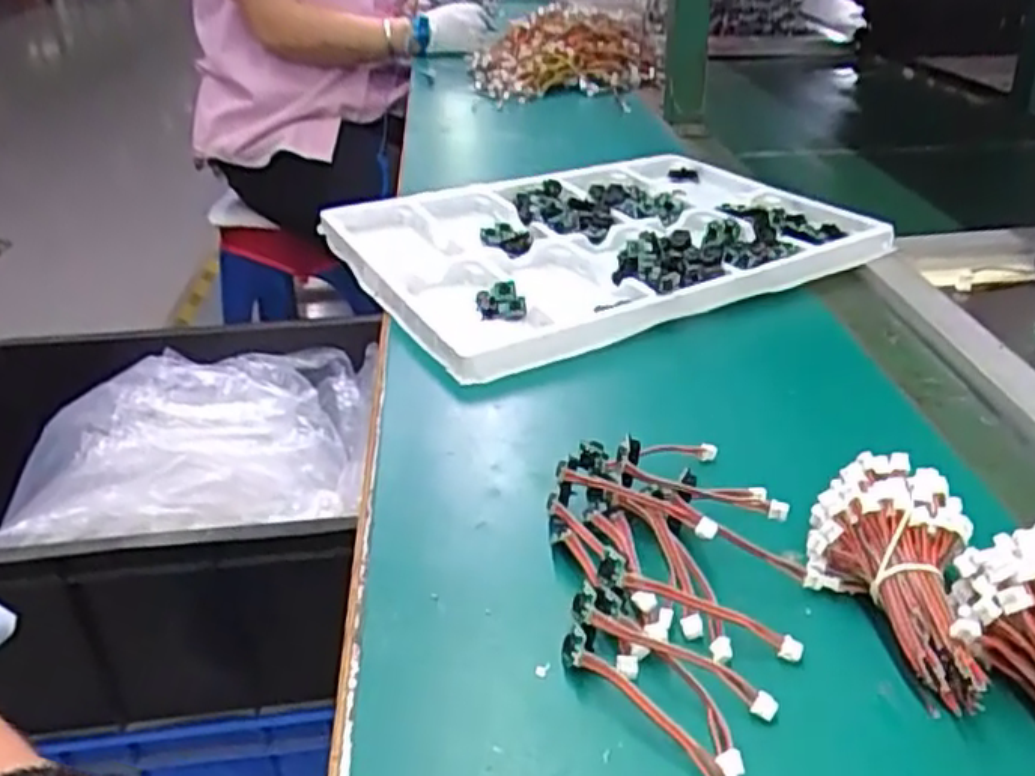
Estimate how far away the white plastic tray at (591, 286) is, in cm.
70.6
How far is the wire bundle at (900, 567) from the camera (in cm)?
36.0
